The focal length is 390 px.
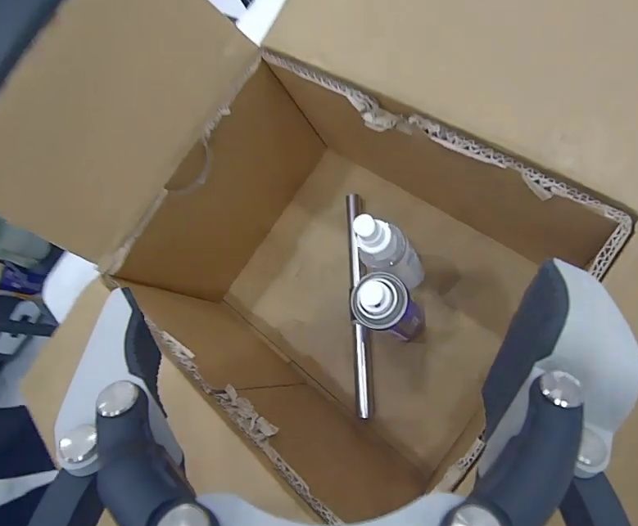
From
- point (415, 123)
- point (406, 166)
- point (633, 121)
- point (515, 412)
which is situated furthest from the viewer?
point (406, 166)

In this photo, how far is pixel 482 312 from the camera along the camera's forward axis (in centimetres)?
34.7

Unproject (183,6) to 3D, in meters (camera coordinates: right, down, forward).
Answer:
(-0.107, -0.196, 0.299)

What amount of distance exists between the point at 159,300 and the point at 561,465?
350mm

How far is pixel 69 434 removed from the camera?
8.2 centimetres

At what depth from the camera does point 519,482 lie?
6.1 cm

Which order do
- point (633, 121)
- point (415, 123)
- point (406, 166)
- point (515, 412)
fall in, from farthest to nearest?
1. point (406, 166)
2. point (415, 123)
3. point (633, 121)
4. point (515, 412)

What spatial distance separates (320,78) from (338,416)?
28.9cm

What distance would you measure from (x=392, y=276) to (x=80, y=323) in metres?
0.248

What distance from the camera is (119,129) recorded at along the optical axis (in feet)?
1.030

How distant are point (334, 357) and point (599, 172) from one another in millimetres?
280

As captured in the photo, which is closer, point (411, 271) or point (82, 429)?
point (82, 429)

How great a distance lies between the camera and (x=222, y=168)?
369mm

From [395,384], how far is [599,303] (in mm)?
304

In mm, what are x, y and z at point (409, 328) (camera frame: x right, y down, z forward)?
(75, 60, 329)

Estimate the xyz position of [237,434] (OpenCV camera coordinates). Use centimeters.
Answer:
(-5.0, 10.8, 24.8)

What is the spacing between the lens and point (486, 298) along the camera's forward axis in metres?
0.349

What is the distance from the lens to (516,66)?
0.222 m

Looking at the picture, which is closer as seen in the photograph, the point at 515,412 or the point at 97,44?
the point at 515,412

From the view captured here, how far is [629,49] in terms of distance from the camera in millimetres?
194

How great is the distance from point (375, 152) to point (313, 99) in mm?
73

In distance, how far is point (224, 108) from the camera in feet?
1.110

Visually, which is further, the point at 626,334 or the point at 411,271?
the point at 411,271
